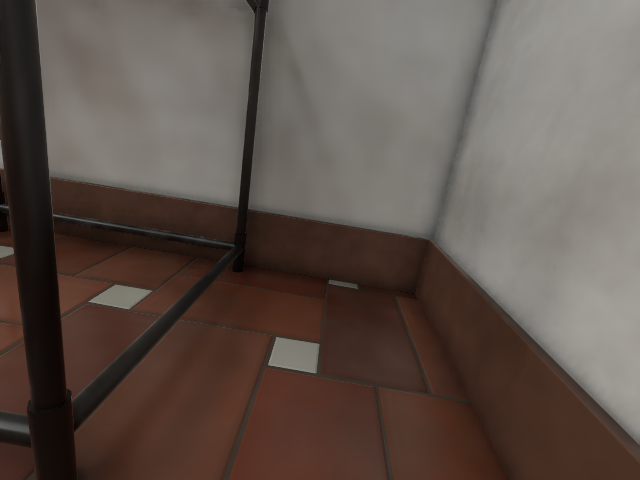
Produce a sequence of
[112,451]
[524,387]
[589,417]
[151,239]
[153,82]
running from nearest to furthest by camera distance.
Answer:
[589,417] < [112,451] < [524,387] < [153,82] < [151,239]

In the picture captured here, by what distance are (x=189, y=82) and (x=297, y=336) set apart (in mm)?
459

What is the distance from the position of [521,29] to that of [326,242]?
0.412 meters

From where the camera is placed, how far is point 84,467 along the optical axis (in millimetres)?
233

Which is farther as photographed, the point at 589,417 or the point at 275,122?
the point at 275,122

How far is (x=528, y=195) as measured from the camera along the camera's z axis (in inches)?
13.26

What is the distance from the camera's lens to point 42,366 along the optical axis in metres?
0.183

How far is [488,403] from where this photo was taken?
12.81 inches

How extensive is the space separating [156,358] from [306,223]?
1.089 ft

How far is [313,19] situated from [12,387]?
1.953ft

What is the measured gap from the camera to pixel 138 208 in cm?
61.1

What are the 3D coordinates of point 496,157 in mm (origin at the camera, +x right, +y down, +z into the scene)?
(227, -106, 418)

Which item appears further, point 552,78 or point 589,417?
point 552,78

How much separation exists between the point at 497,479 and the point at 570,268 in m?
0.187

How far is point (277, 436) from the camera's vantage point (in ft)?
0.924

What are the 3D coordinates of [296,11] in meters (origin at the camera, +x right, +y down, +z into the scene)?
(-0.037, -0.363, 0.518)

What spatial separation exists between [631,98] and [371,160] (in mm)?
367

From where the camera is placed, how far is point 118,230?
58.6 centimetres

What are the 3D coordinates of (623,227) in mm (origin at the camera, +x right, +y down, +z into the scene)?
(208, -9, 223)

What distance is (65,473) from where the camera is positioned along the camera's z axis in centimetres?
20.9

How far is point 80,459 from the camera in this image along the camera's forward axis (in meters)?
0.238

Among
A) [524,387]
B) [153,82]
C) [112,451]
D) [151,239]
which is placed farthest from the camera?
[151,239]

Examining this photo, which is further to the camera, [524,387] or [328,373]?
[328,373]
